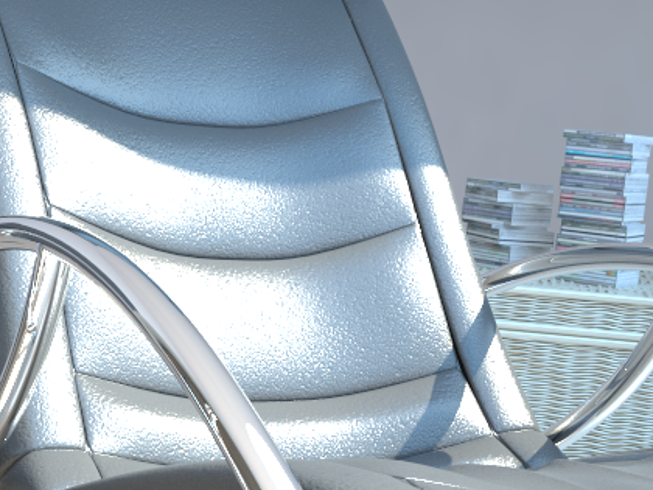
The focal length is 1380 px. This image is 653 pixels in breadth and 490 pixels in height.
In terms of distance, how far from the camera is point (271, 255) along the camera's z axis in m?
1.73

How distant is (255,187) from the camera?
5.74ft

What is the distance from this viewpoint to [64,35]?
1.70 meters

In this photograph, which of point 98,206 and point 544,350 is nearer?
point 98,206

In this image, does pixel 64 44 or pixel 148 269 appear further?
pixel 64 44

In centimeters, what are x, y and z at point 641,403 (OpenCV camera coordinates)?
(57, 29, 256)

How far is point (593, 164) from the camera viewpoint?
8.82 feet

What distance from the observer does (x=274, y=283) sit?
169 cm

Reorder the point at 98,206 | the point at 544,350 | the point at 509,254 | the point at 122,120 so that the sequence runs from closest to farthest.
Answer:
the point at 98,206
the point at 122,120
the point at 544,350
the point at 509,254

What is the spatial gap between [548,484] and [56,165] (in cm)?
73

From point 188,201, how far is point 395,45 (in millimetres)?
463

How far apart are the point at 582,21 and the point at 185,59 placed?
225cm

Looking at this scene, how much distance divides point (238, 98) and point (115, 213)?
0.99 ft

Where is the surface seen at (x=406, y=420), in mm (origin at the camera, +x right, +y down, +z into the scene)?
(94, 209, 1645)

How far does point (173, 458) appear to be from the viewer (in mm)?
1462

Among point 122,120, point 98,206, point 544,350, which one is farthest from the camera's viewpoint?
point 544,350

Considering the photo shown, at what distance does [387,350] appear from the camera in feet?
5.59

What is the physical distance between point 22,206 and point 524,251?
1521 mm

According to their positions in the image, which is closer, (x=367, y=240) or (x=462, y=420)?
(x=462, y=420)

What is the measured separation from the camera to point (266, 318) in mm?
1653

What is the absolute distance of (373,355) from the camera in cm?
169

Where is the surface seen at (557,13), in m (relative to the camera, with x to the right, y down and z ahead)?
(0.64, -0.65, 3.93)

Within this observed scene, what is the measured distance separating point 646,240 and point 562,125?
459 millimetres
